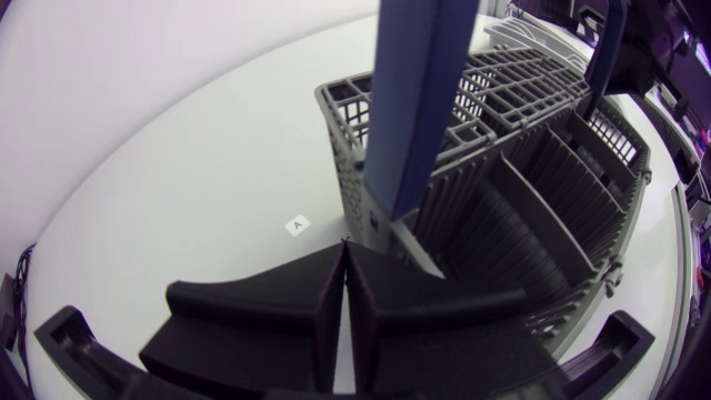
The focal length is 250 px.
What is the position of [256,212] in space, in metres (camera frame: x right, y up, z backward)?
(-0.082, -0.029, -0.220)

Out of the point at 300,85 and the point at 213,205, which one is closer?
the point at 213,205

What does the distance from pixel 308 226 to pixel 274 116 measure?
0.557 feet

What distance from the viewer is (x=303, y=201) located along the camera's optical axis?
8.82 inches

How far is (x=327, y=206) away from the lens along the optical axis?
21.9 cm

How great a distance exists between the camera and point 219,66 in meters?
0.422

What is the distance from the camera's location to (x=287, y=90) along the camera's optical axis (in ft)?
1.148

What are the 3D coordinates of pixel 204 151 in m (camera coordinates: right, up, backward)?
(-0.177, 0.037, -0.281)

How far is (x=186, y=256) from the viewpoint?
0.638ft

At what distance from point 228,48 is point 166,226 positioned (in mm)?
372

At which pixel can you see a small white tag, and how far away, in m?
(297, 226), 0.208 m

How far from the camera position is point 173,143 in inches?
11.86

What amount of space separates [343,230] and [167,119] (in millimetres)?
373

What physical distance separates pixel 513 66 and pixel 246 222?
253mm

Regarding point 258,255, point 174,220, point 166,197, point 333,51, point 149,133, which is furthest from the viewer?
point 333,51

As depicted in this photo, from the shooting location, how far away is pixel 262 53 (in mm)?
476

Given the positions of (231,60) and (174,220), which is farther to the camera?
(231,60)

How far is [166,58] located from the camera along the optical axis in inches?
12.99
